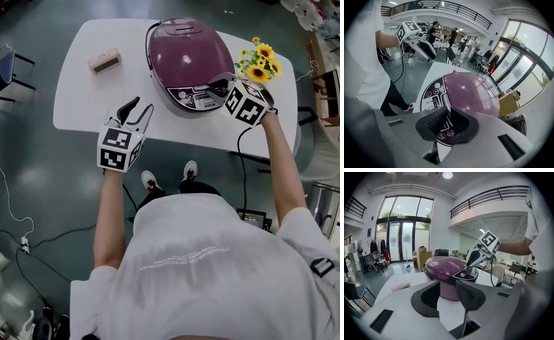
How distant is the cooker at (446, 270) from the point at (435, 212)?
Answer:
Approx. 3.74 meters
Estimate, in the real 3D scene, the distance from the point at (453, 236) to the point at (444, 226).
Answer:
Approx. 0.97 meters
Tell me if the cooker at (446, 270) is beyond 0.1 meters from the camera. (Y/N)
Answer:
Y
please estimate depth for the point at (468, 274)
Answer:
Approx. 0.21 meters
